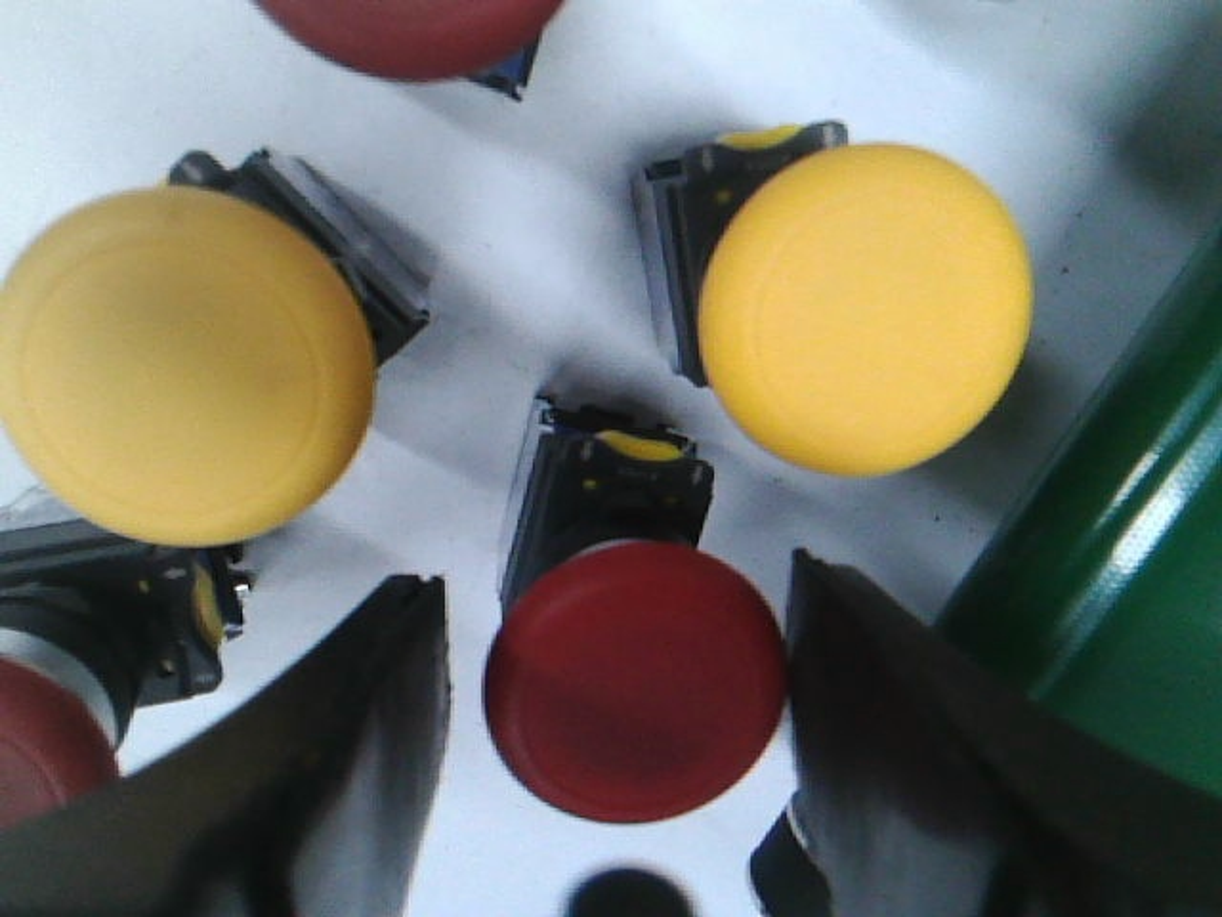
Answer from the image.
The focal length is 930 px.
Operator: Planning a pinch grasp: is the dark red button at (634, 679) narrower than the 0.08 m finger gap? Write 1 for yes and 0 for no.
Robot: 1
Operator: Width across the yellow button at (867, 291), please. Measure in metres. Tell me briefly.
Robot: 0.038 m, roughly.
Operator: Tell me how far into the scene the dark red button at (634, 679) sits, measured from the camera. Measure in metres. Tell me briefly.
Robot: About 0.115 m.
